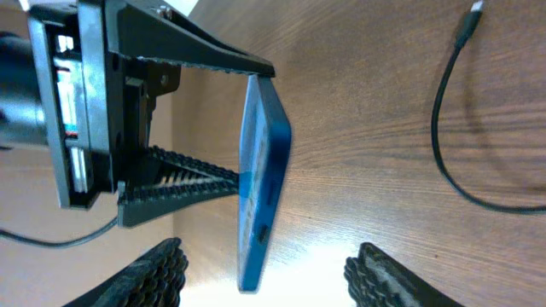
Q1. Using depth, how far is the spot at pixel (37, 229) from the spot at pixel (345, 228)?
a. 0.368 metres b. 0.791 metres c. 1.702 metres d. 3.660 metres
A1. b

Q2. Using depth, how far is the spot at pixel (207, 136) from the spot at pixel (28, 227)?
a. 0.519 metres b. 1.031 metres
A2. a

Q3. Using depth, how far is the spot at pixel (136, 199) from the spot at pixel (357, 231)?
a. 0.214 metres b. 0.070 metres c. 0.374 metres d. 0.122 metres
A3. a

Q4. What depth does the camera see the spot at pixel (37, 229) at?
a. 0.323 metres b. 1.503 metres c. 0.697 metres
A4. c

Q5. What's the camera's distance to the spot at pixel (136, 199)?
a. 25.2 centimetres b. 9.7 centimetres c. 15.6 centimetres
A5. c

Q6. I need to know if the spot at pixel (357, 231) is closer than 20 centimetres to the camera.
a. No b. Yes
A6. a

